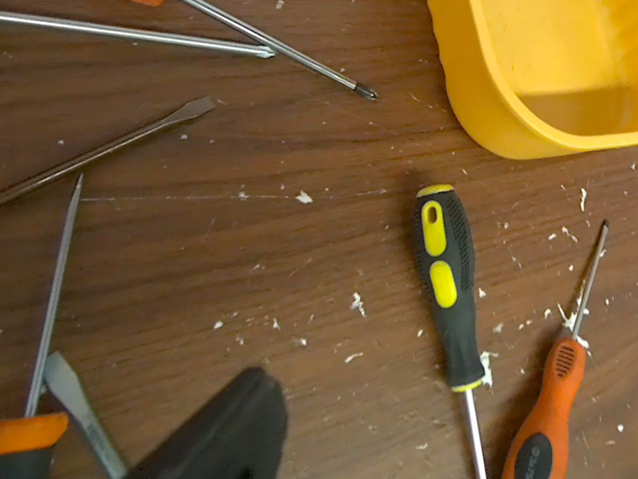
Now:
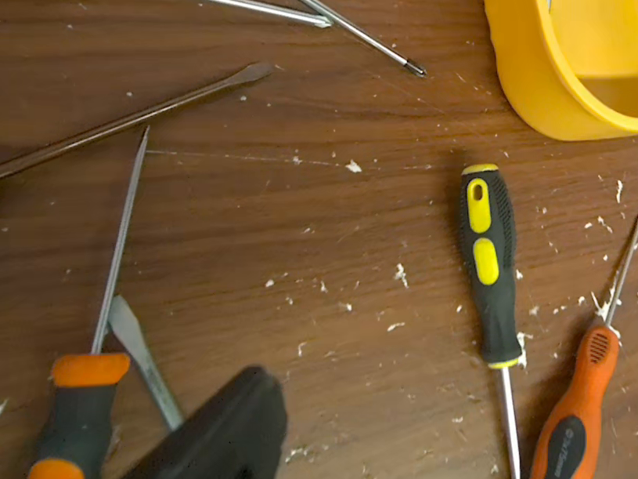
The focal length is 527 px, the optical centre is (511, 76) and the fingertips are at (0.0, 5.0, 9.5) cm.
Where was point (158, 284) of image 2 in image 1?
[99, 336]
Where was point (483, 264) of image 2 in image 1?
[441, 287]
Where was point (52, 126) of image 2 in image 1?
out of view
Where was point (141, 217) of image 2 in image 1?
[76, 268]
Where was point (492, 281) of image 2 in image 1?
[451, 303]
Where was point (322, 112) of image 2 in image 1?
[269, 144]
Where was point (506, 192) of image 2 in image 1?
[462, 211]
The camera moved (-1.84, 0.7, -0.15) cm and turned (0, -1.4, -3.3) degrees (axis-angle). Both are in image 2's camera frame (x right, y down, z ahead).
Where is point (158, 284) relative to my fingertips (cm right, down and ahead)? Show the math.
Match in image 1: (99, 336)
Lens distortion: small
With the camera's turn undone = (99, 336) rotated by (0, 1.4, 3.3) degrees = (105, 308)
Parallax in x = 105 - 158 = -53 px
Pixels from centre = 105 - 511 = -406 px
Depth = (focal length * move right - pixels from centre * move ahead) / parallax = (527 * (-1.84) - (-406) * (-0.15)) / (-53) = (-969.68 - 60.9) / (-53) = -1030.58 / (-53) = 19.4 cm
Right of the camera: about -13.0 cm
Down from the camera: about 7.1 cm
Offset = (right, down, depth) - fingertips = (-13.0, 7.1, 19.4) - (0.0, 5.0, 9.5) = (-13.0, 2.1, 9.9) cm
Between the fingers? no
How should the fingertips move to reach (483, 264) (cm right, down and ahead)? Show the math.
Match in image 1: (441, 287)
Lens distortion: small
With the camera's turn undone = (441, 287) rotated by (0, 1.4, 3.3) degrees = (442, 282)
Parallax in x = 442 - 483 = -41 px
Pixels from centre = 442 - 511 = -69 px
Depth = (focal length * move right - pixels from centre * move ahead) / parallax = (527 * (-1.84) - (-69) * (-0.15)) / (-41) = (-969.68 - 10.35) / (-41) = -980.03 / (-41) = 23.9 cm
Right of the camera: about -1.2 cm
Down from the camera: about 7.9 cm
Offset = (right, down, depth) - fingertips = (-1.2, 7.9, 23.9) - (0.0, 5.0, 9.5) = (-1.2, 2.9, 14.4) cm
Between the fingers? no
